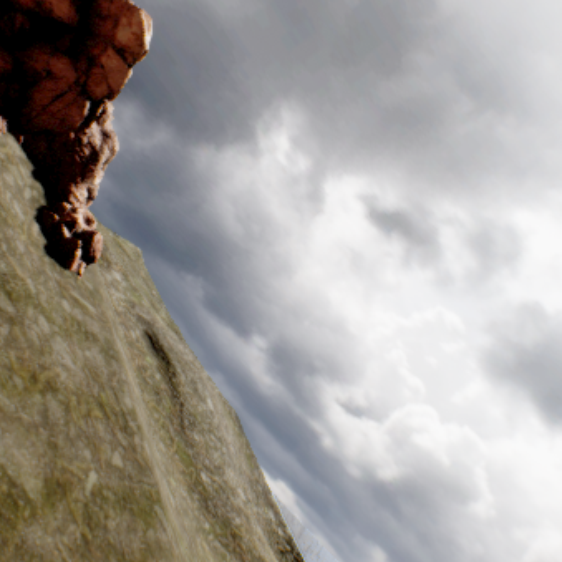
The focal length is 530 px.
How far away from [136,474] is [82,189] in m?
13.3

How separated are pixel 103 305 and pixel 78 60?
11.0 meters

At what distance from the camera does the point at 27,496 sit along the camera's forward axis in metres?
14.1

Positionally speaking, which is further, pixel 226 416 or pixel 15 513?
pixel 226 416

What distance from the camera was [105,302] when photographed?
2535 centimetres

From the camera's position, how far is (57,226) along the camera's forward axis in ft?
74.2

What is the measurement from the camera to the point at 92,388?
19.4m

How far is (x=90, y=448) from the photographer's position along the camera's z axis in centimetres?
1753

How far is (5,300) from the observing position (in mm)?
16735

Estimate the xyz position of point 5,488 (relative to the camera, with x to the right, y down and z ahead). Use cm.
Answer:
(-641, 465, 1350)

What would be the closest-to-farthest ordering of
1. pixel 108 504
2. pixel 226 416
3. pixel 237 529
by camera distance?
pixel 108 504 < pixel 237 529 < pixel 226 416

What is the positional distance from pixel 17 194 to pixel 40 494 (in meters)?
11.6

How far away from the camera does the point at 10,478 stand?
543 inches

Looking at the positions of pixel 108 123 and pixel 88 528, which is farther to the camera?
pixel 108 123

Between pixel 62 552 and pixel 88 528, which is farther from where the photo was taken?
pixel 88 528

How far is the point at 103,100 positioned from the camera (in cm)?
2486

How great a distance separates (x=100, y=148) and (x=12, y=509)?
18158 millimetres

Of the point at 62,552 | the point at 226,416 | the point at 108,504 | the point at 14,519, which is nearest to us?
the point at 14,519

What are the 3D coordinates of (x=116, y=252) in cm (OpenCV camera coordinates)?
(-1804, -367, 5930)

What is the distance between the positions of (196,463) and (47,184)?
22.2 metres

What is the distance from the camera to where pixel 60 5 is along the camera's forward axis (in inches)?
850

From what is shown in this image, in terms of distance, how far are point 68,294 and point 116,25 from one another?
12408 millimetres

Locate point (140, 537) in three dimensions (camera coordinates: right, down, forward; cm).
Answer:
(-425, 756, 1759)
